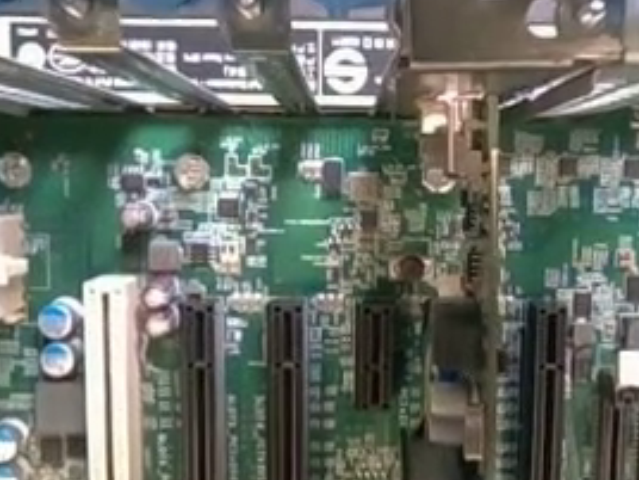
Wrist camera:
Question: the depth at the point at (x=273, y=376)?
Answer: 22.2 centimeters

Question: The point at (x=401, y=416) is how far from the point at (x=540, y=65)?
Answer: 13.1 centimeters

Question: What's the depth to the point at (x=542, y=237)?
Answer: 22.4 centimeters

